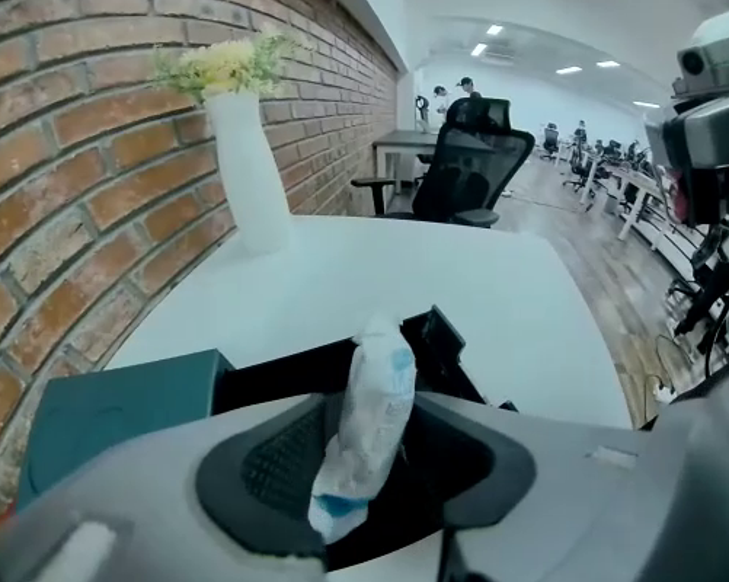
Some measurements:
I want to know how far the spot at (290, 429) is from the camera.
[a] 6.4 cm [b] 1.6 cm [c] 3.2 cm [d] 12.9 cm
a
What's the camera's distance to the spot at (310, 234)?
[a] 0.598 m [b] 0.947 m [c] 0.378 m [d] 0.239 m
c
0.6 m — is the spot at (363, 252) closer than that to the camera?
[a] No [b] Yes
b
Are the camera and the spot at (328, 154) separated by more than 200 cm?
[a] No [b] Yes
a
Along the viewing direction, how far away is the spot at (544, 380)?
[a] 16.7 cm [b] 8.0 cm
a
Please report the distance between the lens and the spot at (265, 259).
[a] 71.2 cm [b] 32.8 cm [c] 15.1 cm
b
